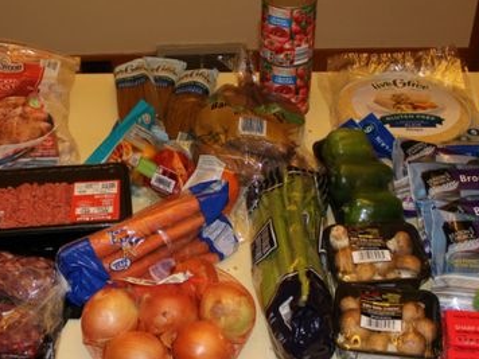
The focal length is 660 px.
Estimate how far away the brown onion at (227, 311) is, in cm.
93.7
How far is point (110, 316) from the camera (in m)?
0.939
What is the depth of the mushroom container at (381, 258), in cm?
98.9
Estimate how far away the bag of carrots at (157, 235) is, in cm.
106.1
